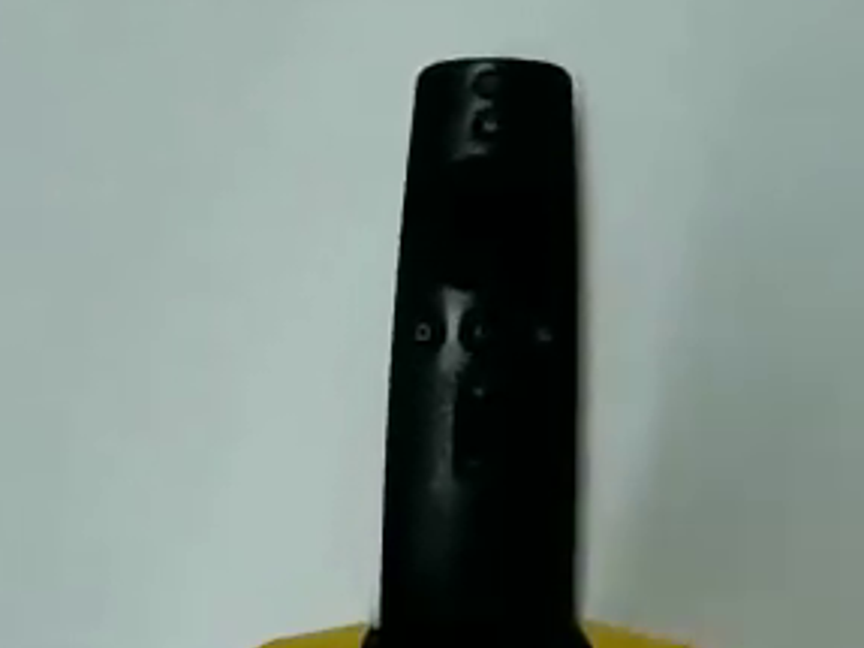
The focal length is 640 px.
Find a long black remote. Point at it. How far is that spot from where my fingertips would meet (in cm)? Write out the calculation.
Where the fingertips would meet: pixel (474, 554), depth ≈ 12.4 cm
Long black remote: pixel (477, 634), depth ≈ 10.5 cm
Forward = object depth - fingertip depth = 10.5 - 12.4 = -1.9 cm
Right of the fingertips ≈ 0.1 cm
Down from the fingertips ≈ 0.8 cm
Distance = sqrt(forward^2 + right^2 + down^2) = sqrt((-1.9)^2 + 0.1^2 + 0.8^2) = 2.1 cm
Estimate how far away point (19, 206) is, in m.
0.16
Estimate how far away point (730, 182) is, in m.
0.15
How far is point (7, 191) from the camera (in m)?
0.16
